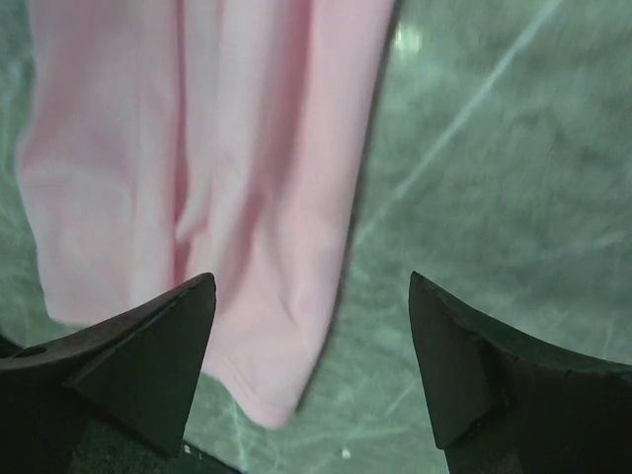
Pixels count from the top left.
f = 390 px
depth from camera for the pink t-shirt seen at x=197, y=148
Round it.
=> approximately 23cm
left or right of the gripper, the pink t-shirt seen at x=197, y=148?
=> left
